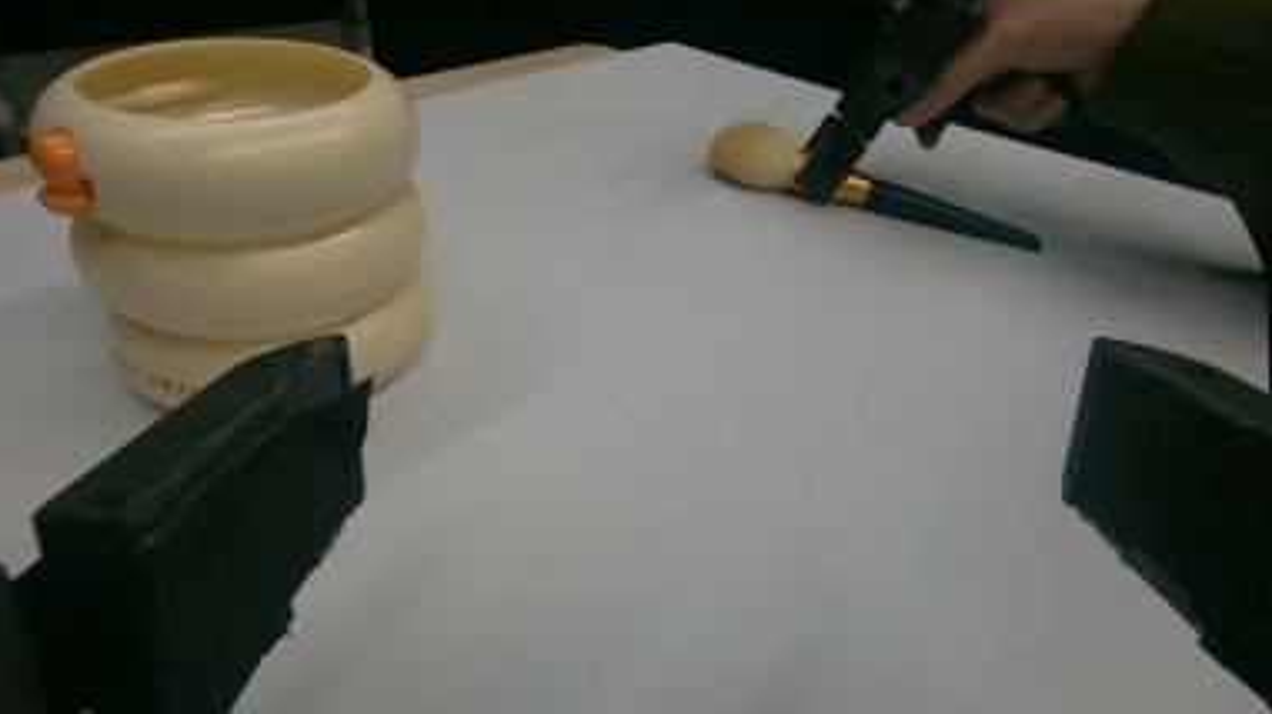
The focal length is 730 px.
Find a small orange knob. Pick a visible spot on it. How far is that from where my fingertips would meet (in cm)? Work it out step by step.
Where the fingertips would meet: pixel (709, 361), depth ≈ 11.4 cm
Small orange knob: pixel (65, 195), depth ≈ 18.8 cm
Forward = object depth − fingertip depth = 18.8 − 11.4 = 7.4 cm
Right of the fingertips ≈ -16.2 cm
Down from the fingertips ≈ -3.9 cm
Distance = √(forward² + right² + down²) = √(7.4² + (-16.2)² + (-3.9)²) = 18.2 cm
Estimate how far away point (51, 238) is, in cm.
31.0
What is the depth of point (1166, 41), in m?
0.325
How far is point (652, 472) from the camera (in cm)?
23.8
